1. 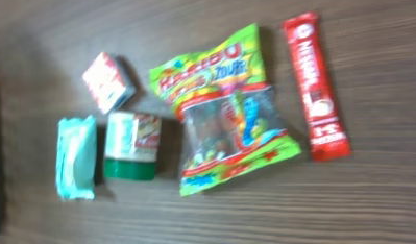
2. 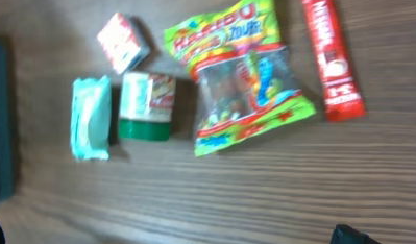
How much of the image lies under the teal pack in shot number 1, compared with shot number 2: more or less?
Less

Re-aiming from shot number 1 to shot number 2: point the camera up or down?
Down

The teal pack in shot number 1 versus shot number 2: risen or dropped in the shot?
Dropped

